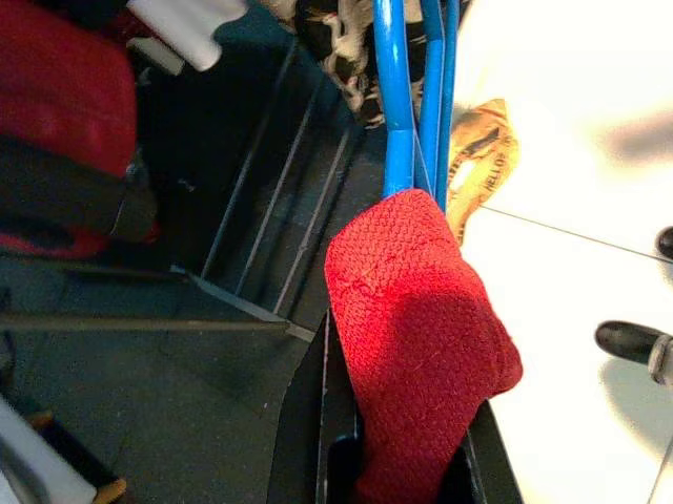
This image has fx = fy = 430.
Compute the depth of point (x=399, y=351) in camera coordinates. Use millimetres. No need to be exact.
Approximately 63mm.
I'd like the distance from the camera to point (x=350, y=224). Use millimetres. No need to be exact.
Approximately 77mm.
Tell me the distance from the camera to point (x=580, y=330). Use millimetres. No need to be exact.
Approximately 781mm.
